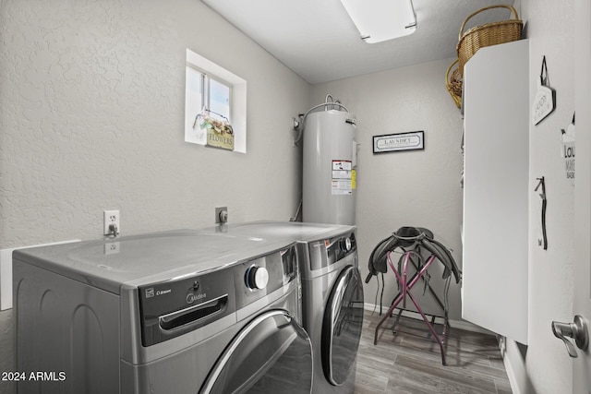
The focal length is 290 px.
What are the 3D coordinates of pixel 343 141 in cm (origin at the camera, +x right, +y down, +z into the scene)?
(45, -51, 269)

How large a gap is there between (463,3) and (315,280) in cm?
200

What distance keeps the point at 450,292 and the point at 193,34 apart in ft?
9.59

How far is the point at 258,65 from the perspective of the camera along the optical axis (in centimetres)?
239

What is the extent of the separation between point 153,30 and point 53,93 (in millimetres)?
656

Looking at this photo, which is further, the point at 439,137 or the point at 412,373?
the point at 439,137

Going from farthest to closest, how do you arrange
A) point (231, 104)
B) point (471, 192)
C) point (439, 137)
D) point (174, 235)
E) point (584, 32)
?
point (439, 137) → point (231, 104) → point (471, 192) → point (174, 235) → point (584, 32)

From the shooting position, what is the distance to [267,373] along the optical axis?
0.84 m

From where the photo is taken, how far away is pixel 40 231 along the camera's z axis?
1.13m

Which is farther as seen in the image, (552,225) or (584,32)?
(552,225)

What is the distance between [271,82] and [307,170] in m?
0.85

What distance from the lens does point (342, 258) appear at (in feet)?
4.72

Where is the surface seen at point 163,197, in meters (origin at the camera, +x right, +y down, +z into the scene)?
(-0.74, 0.00, 1.63)

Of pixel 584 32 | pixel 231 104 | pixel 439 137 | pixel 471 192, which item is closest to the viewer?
pixel 584 32

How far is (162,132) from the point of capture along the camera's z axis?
1.61 m

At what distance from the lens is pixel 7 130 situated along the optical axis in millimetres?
1040

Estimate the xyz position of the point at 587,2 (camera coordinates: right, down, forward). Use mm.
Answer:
(572, -381, 568)

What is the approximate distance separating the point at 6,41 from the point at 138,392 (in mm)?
1278

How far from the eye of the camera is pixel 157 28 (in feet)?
5.17

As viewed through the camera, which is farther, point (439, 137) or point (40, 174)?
point (439, 137)

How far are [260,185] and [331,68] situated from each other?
4.64 feet

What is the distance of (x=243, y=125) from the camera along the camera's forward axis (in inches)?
88.0

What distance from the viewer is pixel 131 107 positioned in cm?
146
